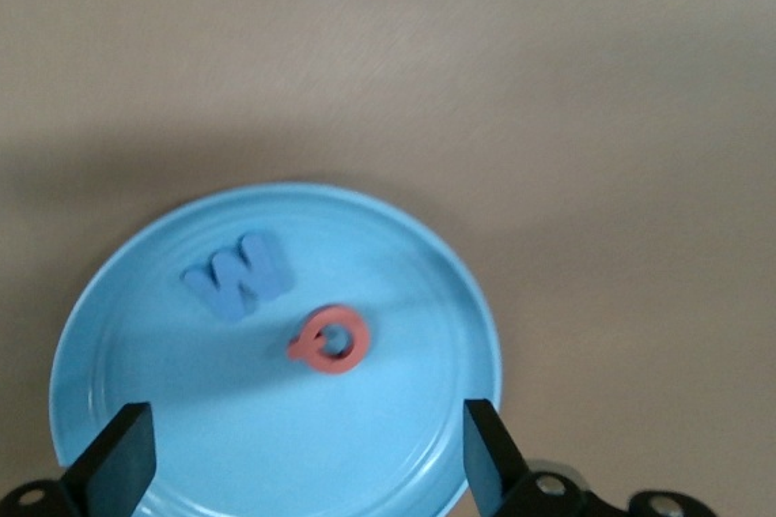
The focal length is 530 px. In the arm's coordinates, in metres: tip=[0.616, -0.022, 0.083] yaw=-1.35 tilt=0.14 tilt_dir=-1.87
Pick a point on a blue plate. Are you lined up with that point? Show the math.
Blue plate: at (124, 309)
Where the gripper would land: (297, 312)
Gap right in the image ≈ -0.075 m
Gap up in the image ≈ 0.008 m
Image right, in the arm's axes = (cos(yaw), sin(yaw)) = (cos(-1.35), sin(-1.35)) = (0.219, -0.976)
Image up, in the arm's axes = (-sin(yaw), cos(yaw)) = (0.976, 0.219)
Move = gap right × image right + gap up × image up = -0.075 × (0.219, -0.976) + 0.008 × (0.976, 0.219) = (-0.009, 0.075) m
Goal = tip + move = (0.616, -0.022) + (-0.009, 0.075) = (0.607, 0.053) m
Distance to move = √((-0.009)² + 0.075²) = 0.076 m
Lined up (within 0.02 m)? 0.076 ≥ 0.02, so no
